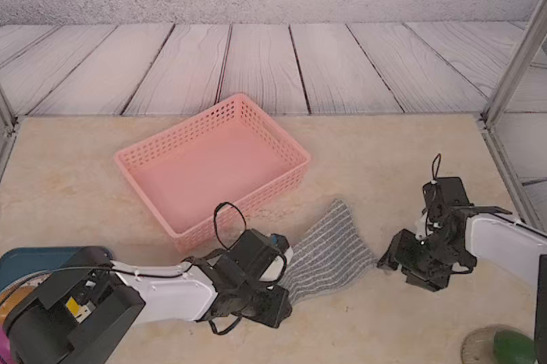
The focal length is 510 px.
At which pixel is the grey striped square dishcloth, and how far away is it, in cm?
(327, 248), 93.0 cm
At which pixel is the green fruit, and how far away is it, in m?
(512, 350), 0.859 m
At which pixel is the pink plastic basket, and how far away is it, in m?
(231, 153), 1.143 m
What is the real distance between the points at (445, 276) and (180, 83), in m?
0.686
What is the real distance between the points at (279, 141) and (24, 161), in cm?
57.8
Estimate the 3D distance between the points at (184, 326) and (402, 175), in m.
0.577
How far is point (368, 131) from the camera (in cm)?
121.6
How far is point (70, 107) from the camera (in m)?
1.258
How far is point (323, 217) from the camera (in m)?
0.967
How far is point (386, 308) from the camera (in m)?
0.925
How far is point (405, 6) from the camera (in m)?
1.052
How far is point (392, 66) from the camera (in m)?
1.167
